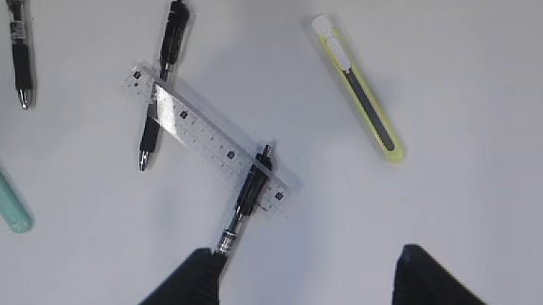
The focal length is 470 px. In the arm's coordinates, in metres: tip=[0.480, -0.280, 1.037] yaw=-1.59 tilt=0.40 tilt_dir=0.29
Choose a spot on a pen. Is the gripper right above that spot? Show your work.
Pen: pixel (178, 12)
Going straight down, the gripper lands at: (335, 178)
Offset right in the picture: about -0.126 m
Offset up in the picture: about 0.132 m
Picture right, in the arm's axes = (cos(yaw), sin(yaw)) = (cos(-1.59), sin(-1.59)) = (-0.019, -1.000)
Picture up, in the arm's axes = (-sin(yaw), cos(yaw)) = (1.000, -0.019)
Move = offset right * picture right + offset up * picture up = -0.126 * (-0.019, -1.000) + 0.132 * (1.000, -0.019) = (0.134, 0.123) m
Goal = tip + move = (0.480, -0.280) + (0.134, 0.123) = (0.614, -0.157) m
Distance to move = sqrt(0.134^2 + 0.123^2) = 0.182 m
Lined up (within 0.02 m)? 0.182 >= 0.02, so no
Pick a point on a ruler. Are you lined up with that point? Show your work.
Ruler: pixel (178, 117)
Going straight down, the gripper lands at: (335, 178)
Offset right in the picture: about -0.124 m
Offset up in the picture: about 0.049 m
Picture right, in the arm's axes = (cos(yaw), sin(yaw)) = (cos(-1.59), sin(-1.59)) = (-0.019, -1.000)
Picture up, in the arm's axes = (-sin(yaw), cos(yaw)) = (1.000, -0.019)
Move = offset right * picture right + offset up * picture up = -0.124 * (-0.019, -1.000) + 0.049 * (1.000, -0.019) = (0.051, 0.123) m
Goal = tip + move = (0.480, -0.280) + (0.051, 0.123) = (0.531, -0.157) m
Distance to move = sqrt(0.051^2 + 0.123^2) = 0.133 m
Lined up (within 0.02 m)? 0.133 >= 0.02, so no
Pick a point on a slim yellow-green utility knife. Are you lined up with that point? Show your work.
Slim yellow-green utility knife: pixel (372, 112)
Going straight down, the gripper lands at: (335, 178)
Offset right in the picture: about 0.028 m
Offset up in the picture: about 0.052 m
Picture right, in the arm's axes = (cos(yaw), sin(yaw)) = (cos(-1.59), sin(-1.59)) = (-0.019, -1.000)
Picture up, in the arm's axes = (-sin(yaw), cos(yaw)) = (1.000, -0.019)
Move = offset right * picture right + offset up * picture up = 0.028 * (-0.019, -1.000) + 0.052 * (1.000, -0.019) = (0.051, -0.029) m
Goal = tip + move = (0.480, -0.280) + (0.051, -0.029) = (0.531, -0.309) m
Distance to move = sqrt(0.051^2 + (-0.029)^2) = 0.059 m
Lined up (within 0.02 m)? 0.059 >= 0.02, so no
